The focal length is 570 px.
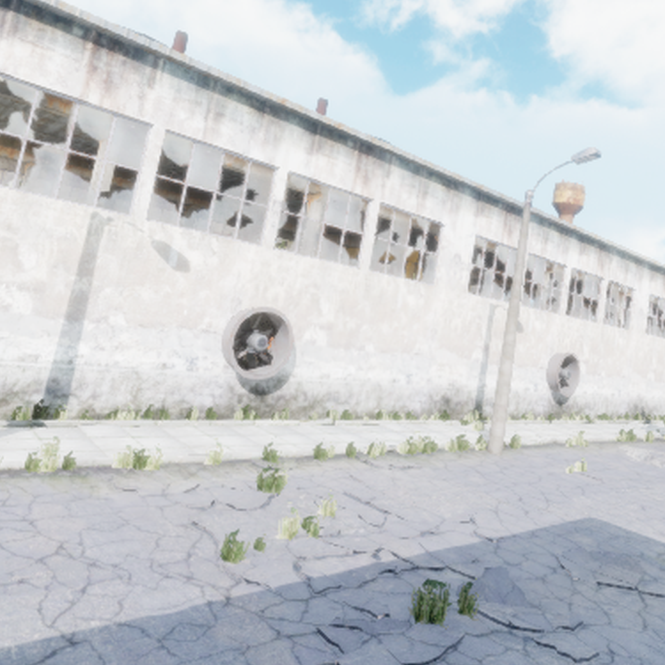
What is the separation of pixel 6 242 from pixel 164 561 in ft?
30.1

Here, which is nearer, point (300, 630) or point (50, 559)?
point (300, 630)

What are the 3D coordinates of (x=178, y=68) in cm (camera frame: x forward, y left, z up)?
(1558, 437, 754)

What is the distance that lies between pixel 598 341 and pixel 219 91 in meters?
25.2

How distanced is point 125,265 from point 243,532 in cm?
863

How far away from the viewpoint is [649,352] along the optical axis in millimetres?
35738

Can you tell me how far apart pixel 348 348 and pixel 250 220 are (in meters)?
16.7

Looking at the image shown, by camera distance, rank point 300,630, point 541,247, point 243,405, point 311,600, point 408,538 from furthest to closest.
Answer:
1. point 541,247
2. point 243,405
3. point 408,538
4. point 311,600
5. point 300,630

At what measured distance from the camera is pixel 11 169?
29.6 m

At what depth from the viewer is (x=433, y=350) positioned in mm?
23414

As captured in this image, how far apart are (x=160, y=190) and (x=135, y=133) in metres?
13.5

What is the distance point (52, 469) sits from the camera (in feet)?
38.5

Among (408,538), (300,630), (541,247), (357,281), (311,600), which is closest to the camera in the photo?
(300,630)

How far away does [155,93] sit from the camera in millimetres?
15351

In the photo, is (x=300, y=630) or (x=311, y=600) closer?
(x=300, y=630)

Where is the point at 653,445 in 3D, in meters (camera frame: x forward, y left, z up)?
(26.12, -14.87, -5.13)

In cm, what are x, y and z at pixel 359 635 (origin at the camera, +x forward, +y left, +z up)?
(764, -37, -363)

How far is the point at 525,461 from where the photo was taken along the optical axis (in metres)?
18.7

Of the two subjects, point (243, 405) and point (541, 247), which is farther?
point (541, 247)

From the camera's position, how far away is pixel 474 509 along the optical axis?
43.1ft

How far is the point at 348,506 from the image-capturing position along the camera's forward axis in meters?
12.1

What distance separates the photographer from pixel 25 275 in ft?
47.3

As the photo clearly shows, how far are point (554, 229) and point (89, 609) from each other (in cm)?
2608
